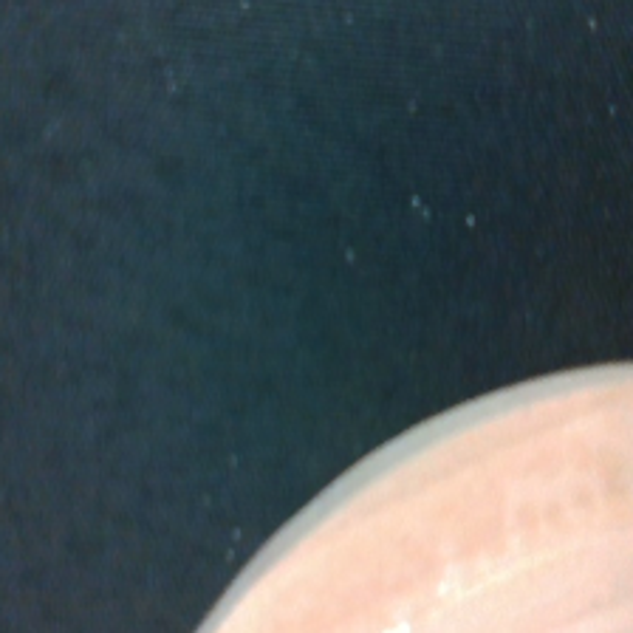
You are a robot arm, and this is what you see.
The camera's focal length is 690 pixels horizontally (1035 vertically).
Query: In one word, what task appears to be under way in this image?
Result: Unclear
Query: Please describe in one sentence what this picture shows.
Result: The picture shows a blurry close-up of a pale pinkish, glossy item with a curved grey rim at the lower right, against a dark surface dotted with small light specks.
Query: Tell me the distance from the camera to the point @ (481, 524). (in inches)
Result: 2.3 inches
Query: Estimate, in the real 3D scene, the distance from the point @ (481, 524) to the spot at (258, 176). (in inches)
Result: 1.2 inches
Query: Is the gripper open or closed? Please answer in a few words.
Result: Cannot be determined from this view.
